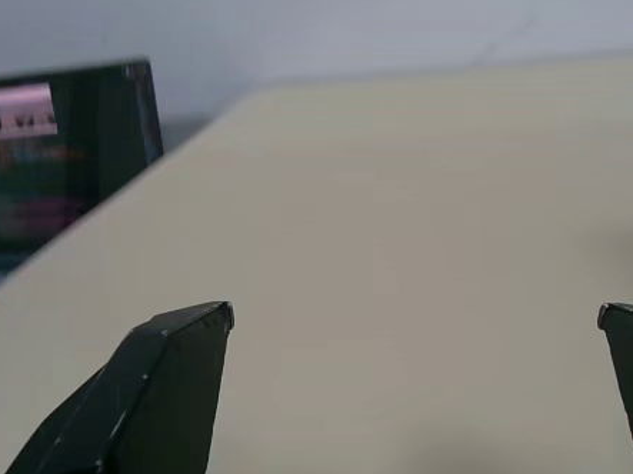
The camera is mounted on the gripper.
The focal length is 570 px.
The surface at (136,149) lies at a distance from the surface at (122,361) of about six hundred twenty millimetres.
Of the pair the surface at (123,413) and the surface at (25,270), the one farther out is the surface at (25,270).
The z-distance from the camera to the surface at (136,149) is six hundred fifty-seven millimetres.
